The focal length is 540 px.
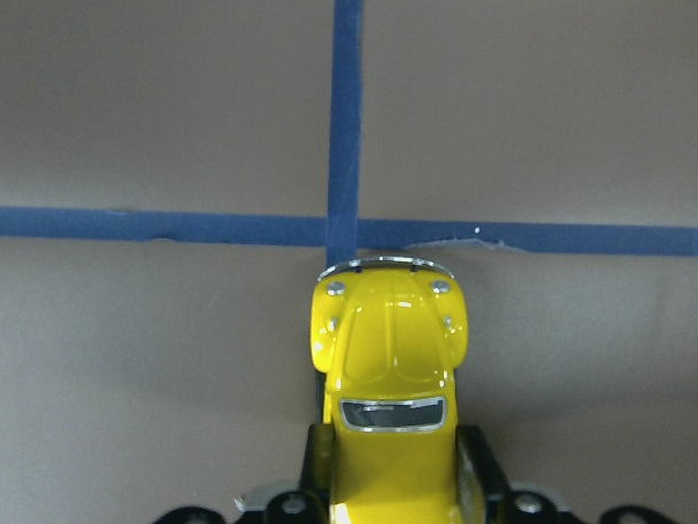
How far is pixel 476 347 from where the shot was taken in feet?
0.60

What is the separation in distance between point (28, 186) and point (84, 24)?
56mm

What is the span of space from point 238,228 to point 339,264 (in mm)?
36

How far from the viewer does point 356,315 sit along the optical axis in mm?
150

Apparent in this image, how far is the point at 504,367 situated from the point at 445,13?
0.388 ft

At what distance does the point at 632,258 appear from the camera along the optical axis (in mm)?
179

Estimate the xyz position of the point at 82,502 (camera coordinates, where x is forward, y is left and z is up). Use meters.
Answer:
(0.188, 0.094, -0.084)

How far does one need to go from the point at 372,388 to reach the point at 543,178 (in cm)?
9.0

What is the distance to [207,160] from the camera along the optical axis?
177 mm

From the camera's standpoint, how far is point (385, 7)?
0.17 metres

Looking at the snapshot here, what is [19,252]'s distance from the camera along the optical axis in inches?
7.10

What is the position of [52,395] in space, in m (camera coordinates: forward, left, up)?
(0.184, 0.102, -0.046)

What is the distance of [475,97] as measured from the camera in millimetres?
175

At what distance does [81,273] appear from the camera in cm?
18.1

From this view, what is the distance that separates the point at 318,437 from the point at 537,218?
3.94 inches

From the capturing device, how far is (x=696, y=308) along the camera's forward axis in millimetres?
180

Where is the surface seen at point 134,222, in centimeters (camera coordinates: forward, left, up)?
(17.9, 7.1, 1.3)

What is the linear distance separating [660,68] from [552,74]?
35 mm
